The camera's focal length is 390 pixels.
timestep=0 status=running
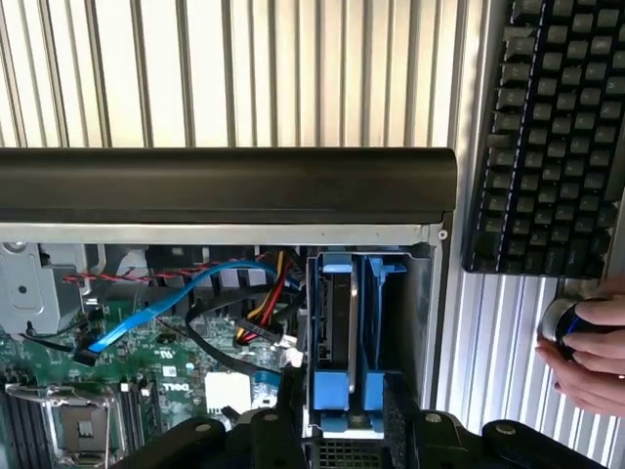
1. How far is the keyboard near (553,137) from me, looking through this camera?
About 0.323 metres
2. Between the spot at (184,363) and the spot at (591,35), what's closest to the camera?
The spot at (591,35)
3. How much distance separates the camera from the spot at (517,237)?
About 0.340 metres
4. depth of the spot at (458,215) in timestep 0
About 0.365 metres
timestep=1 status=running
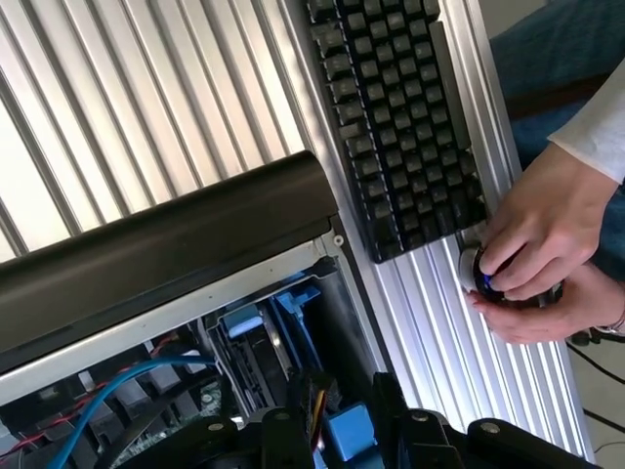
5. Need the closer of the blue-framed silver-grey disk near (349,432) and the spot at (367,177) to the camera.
The blue-framed silver-grey disk near (349,432)
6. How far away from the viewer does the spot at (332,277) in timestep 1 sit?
About 0.222 metres
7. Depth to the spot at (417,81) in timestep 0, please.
About 0.343 metres
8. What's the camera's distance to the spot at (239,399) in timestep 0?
About 0.392 metres
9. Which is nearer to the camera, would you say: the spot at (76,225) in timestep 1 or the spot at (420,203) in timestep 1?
The spot at (76,225) in timestep 1
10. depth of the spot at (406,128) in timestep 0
About 0.353 metres
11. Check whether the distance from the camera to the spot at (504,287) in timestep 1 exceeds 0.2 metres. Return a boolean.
True
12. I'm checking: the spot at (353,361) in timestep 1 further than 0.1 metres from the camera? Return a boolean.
True
